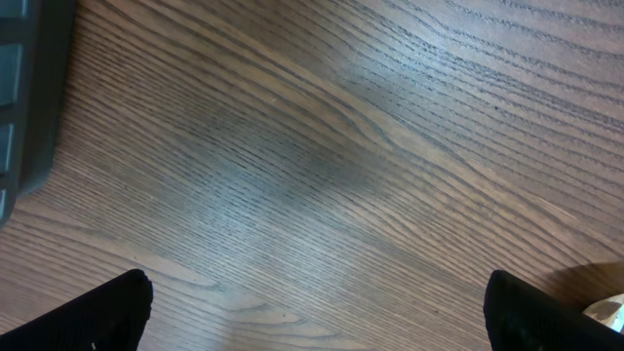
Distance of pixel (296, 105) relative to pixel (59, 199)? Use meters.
0.173

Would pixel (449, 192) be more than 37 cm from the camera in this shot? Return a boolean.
False

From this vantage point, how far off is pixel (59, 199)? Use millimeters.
211

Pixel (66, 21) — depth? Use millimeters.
158

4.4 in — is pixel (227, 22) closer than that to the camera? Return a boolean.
False

